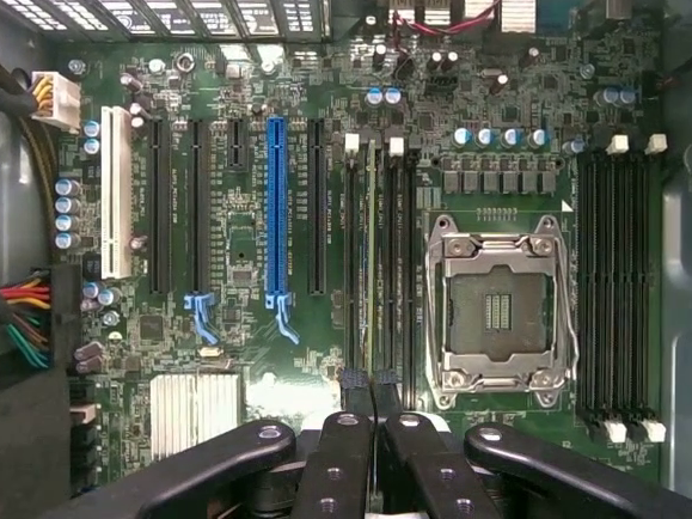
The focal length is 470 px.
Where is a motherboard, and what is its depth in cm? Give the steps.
Location: (300, 214)
Edges: (60, 252), (659, 248)
Span in pixels = √((659 − 60)² + (252 − 248)²) = 599 px
Physical span ≈ 32.1 cm
Distance = focal length × physical span ÷ span in pixels = 470 × 32.1 ÷ 599 = 25.2 cm
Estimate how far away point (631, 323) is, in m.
0.254
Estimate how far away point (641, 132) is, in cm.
25.4
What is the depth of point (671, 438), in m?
0.249
